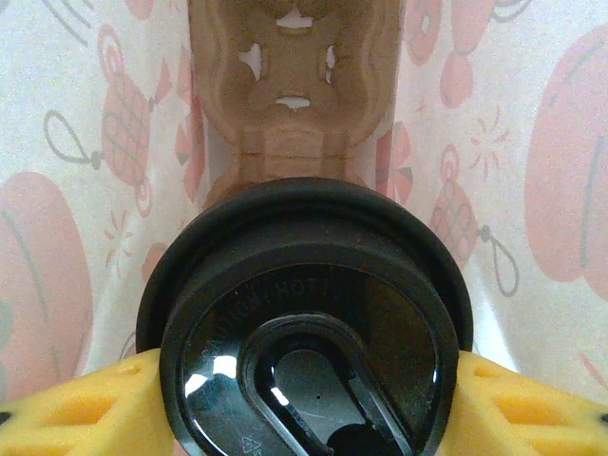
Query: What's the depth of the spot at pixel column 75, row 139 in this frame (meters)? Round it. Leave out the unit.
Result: 0.09
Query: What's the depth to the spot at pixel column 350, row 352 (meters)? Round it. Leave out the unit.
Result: 0.08
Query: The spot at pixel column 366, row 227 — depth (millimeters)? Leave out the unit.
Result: 85
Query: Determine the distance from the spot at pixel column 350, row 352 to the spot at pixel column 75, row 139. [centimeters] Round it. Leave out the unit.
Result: 8
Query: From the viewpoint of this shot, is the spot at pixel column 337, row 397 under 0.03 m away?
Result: No.
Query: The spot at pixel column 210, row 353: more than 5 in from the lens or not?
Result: No.
